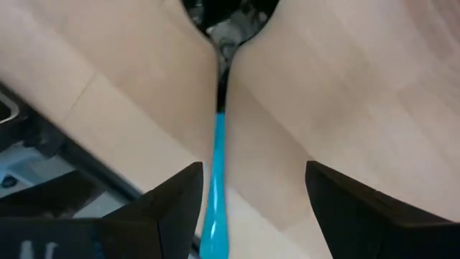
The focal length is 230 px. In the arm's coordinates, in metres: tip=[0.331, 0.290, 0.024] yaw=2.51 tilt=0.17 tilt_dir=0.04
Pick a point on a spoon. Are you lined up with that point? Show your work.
Spoon: pixel (218, 137)
Going straight down, the gripper lands at: (254, 157)
Offset right in the image ~ -0.017 m
Offset up in the image ~ 0.012 m
Image right, in the arm's axes = (cos(yaw), sin(yaw)) = (cos(2.51), sin(2.51)) = (-0.807, 0.590)
Image up, in the arm's axes = (-sin(yaw), cos(yaw)) = (-0.590, -0.807)
Move = offset right * image right + offset up * image up = -0.017 * (-0.807, 0.590) + 0.012 * (-0.590, -0.807) = (0.007, -0.020) m
Goal = tip + move = (0.331, 0.290) + (0.007, -0.020) = (0.338, 0.270) m
Length of the move = sqrt(0.007**2 + (-0.020)**2) = 0.021 m
Lined up (within 0.02 m)? 0.021 >= 0.02, so no
